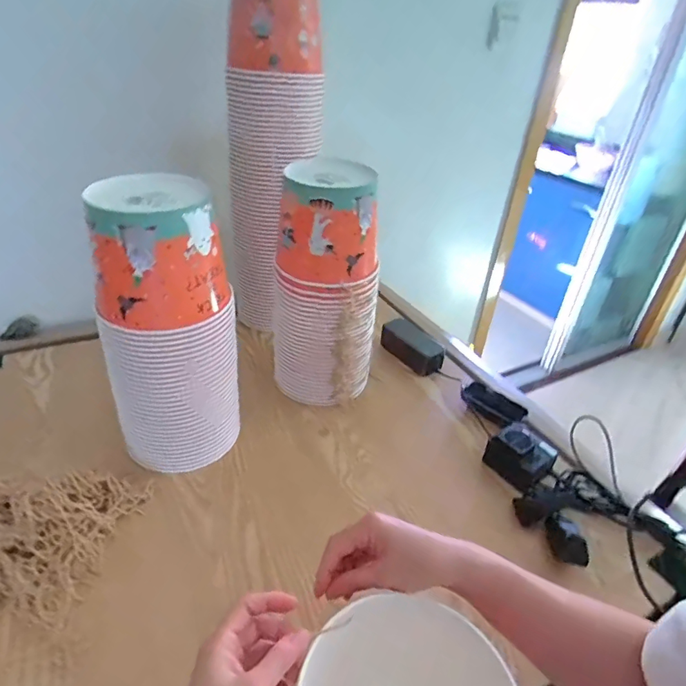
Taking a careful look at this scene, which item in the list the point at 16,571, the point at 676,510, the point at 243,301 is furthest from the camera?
the point at 676,510

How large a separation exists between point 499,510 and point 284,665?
15.77 inches

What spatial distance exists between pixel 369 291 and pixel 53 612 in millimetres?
539

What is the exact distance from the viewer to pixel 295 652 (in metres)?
0.348

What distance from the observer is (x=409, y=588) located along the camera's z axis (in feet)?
1.333

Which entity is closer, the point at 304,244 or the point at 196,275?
the point at 196,275

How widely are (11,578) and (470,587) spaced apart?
473 millimetres

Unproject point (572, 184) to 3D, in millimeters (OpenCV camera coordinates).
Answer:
(1185, -816, 2442)

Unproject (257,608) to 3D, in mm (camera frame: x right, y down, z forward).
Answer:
(-67, 207, 369)

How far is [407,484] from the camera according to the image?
0.697 meters

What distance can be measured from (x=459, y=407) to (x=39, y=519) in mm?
605

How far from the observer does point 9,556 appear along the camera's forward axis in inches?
20.14

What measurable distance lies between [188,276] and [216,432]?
0.223 meters

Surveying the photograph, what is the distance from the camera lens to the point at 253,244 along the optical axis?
0.947 metres

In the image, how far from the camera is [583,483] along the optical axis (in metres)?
0.663

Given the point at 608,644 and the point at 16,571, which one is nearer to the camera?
the point at 608,644

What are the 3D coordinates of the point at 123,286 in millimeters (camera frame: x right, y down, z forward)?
(-238, -61, 513)

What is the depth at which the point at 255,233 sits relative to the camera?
936 millimetres

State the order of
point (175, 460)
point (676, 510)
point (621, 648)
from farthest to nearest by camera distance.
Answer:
point (676, 510), point (175, 460), point (621, 648)

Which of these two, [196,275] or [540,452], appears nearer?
[196,275]

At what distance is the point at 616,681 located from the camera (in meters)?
0.384

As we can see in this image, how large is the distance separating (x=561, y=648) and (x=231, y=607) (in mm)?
338

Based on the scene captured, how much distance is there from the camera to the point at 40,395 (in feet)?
2.513
